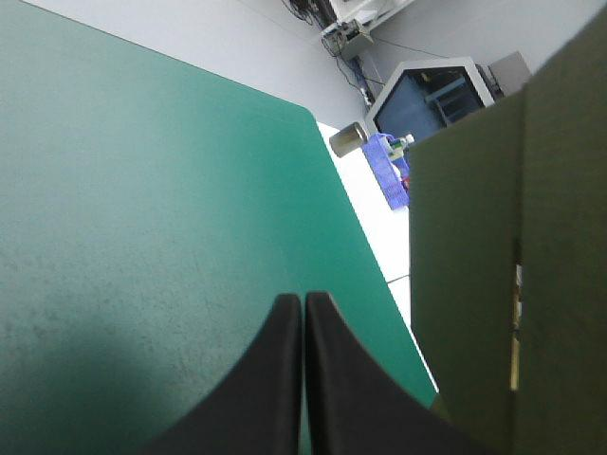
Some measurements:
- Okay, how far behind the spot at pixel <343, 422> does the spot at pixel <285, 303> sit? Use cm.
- 4.3 centimetres
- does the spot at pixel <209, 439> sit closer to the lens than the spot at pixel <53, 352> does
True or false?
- True
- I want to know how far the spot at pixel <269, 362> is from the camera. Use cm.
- 8.4 centimetres
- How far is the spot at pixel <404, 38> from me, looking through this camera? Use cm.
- 267.6 centimetres
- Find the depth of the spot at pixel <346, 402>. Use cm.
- 7.1 centimetres
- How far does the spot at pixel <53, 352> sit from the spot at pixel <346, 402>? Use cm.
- 34.2 centimetres
